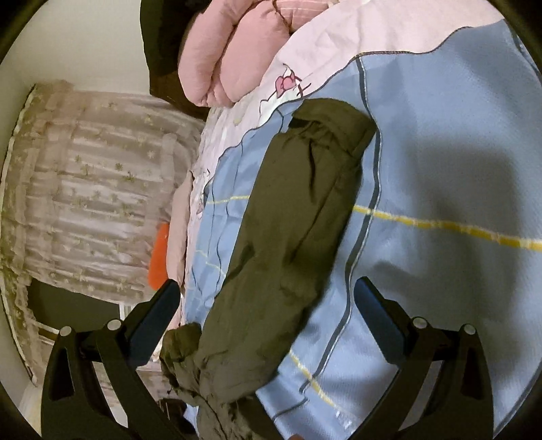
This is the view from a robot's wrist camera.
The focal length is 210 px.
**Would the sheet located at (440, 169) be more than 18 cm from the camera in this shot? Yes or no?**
no

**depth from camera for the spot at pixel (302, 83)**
23 cm

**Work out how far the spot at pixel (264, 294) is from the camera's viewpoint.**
18 cm

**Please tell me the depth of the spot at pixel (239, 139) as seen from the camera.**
44 cm

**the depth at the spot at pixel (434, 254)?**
8 cm

